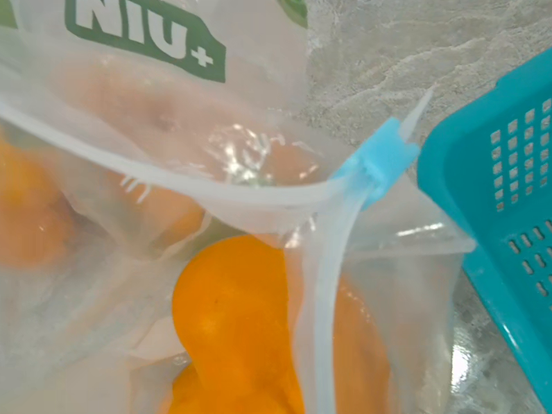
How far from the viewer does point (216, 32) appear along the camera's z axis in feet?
0.57

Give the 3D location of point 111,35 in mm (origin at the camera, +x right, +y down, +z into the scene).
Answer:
(-62, -62, 188)

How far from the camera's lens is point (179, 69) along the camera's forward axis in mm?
187

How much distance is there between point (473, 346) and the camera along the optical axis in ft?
0.97

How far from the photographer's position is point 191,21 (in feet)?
0.57

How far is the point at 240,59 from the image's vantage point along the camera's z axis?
0.583 feet

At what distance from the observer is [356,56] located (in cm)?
40.2

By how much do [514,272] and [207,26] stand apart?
24.6 centimetres

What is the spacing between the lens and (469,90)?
14.08 inches

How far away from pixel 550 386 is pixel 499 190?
0.13 m

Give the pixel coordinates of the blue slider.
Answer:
(372, 162)

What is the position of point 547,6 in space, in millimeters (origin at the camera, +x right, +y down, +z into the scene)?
(222, -153, 358)

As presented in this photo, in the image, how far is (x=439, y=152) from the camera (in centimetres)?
24.0
